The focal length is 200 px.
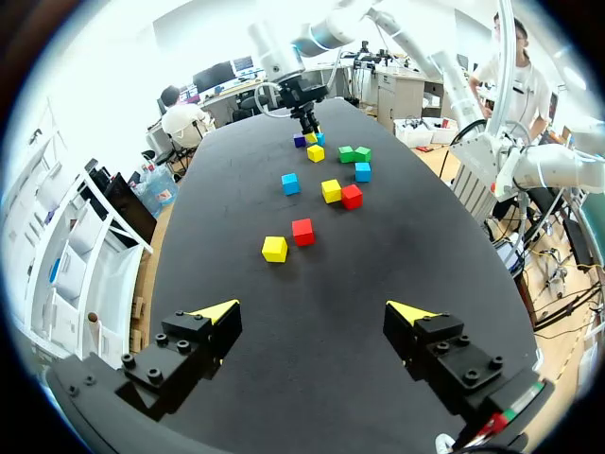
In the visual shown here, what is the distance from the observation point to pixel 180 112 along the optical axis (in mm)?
1405

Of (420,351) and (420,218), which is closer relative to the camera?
(420,351)

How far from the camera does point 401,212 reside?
1.138 ft

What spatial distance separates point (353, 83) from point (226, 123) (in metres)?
1.954

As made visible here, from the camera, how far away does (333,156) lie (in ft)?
1.589

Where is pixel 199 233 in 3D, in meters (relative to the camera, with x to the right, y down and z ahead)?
(-0.242, 0.003, 0.384)

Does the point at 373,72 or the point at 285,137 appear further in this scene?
the point at 373,72

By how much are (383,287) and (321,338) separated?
11.3cm

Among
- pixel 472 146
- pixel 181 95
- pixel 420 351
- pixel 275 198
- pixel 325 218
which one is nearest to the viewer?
pixel 420 351

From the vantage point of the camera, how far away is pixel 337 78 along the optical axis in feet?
7.651

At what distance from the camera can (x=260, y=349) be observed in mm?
234

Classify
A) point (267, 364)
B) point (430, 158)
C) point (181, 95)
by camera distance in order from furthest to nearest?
point (181, 95) → point (430, 158) → point (267, 364)

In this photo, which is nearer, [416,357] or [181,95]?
[416,357]

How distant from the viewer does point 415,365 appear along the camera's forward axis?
2.47 inches

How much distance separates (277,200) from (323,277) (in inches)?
7.73

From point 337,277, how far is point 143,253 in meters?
2.019

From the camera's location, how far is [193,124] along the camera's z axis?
1600 millimetres

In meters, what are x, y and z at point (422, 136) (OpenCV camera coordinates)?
(1.153, -0.995, 1.682)

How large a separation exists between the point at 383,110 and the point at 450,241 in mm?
2220

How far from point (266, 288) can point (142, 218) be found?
193.2 cm

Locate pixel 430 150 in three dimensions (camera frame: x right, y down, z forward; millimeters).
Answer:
(1268, -864, 1728)

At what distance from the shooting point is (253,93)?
6.676 ft

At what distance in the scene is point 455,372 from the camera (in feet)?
0.125
